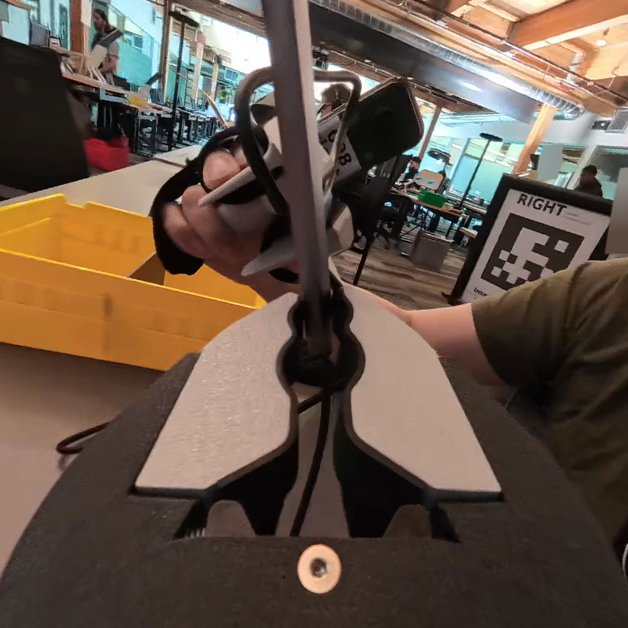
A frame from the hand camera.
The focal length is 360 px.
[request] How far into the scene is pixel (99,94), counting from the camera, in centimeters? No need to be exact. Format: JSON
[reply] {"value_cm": 376}
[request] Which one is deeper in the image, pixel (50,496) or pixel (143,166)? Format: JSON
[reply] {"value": "pixel (143,166)"}
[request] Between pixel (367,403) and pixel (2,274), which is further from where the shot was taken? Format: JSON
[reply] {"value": "pixel (2,274)"}
